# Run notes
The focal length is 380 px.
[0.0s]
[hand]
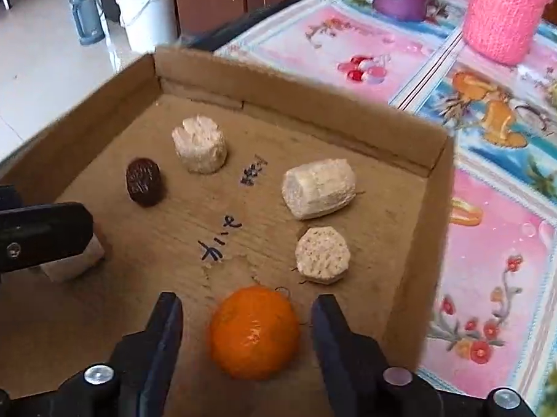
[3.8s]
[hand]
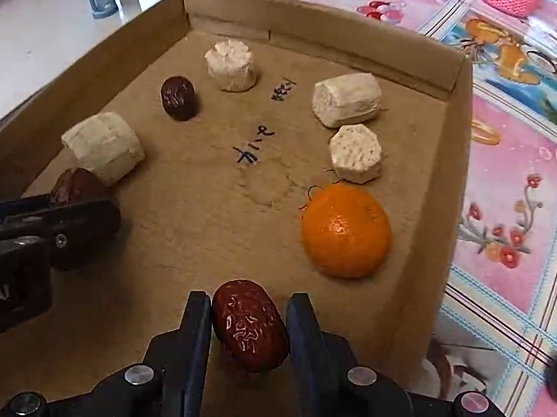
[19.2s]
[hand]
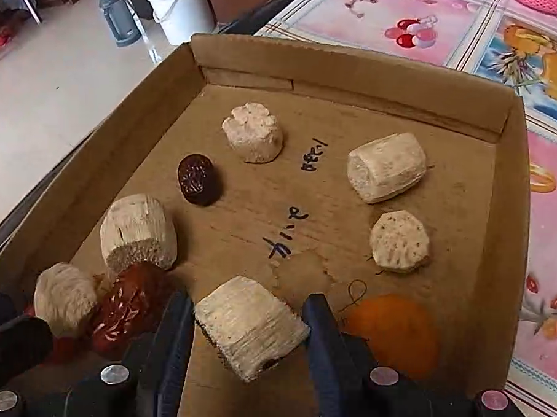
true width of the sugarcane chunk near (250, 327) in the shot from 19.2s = 24 mm
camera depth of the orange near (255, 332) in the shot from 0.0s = 117 mm
